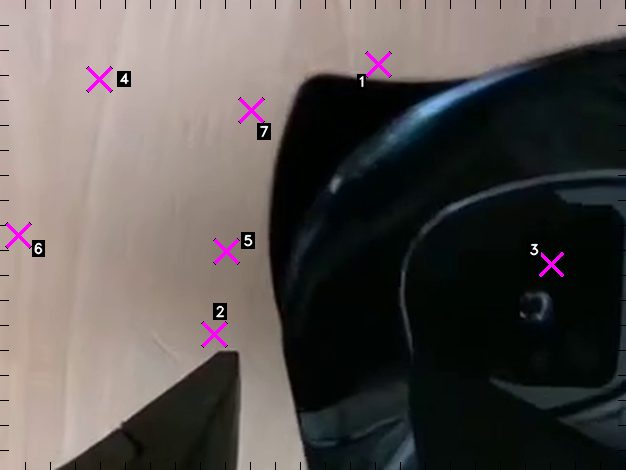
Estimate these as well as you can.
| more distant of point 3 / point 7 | Point 7 |
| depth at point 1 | 0.130 metres |
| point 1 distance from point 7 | 0.027 metres |
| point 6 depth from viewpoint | 0.128 metres |
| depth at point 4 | 0.125 metres |
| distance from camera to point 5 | 0.133 metres |
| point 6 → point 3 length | 0.104 metres |
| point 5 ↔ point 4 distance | 0.044 metres |
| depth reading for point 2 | 0.136 metres |
